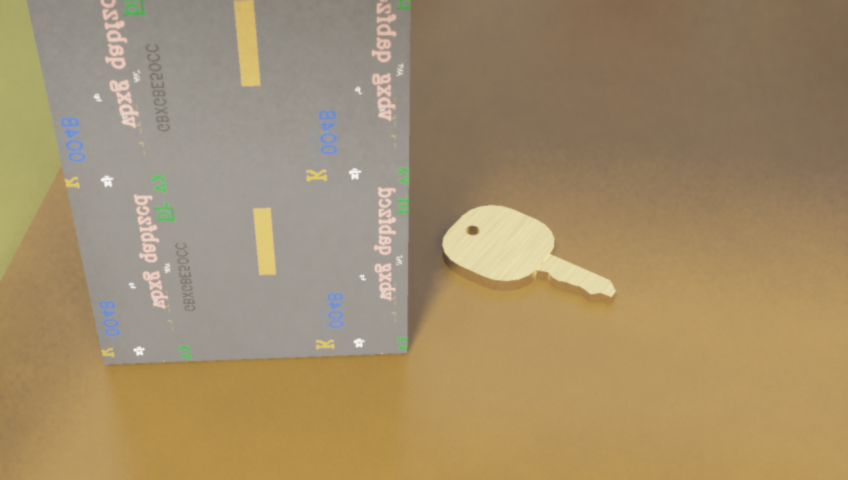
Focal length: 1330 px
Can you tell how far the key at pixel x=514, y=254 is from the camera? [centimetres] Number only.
35.0
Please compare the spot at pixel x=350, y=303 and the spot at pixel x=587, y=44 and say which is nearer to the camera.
spot at pixel x=350, y=303
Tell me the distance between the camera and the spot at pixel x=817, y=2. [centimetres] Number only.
45.2
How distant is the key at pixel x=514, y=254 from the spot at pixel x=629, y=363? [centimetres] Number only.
4.4
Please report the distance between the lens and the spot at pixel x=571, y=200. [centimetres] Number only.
37.2
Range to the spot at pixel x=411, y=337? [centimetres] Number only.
33.2
